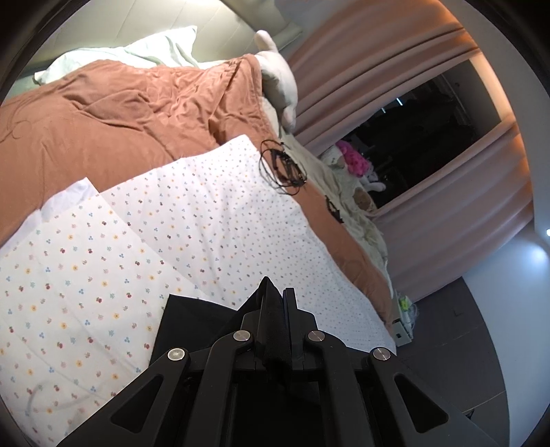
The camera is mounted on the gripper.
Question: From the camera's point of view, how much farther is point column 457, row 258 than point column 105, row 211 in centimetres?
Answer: about 115.2 cm

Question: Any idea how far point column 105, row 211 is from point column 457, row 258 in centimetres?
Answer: about 226.6 cm

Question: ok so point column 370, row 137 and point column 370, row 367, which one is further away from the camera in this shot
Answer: point column 370, row 137

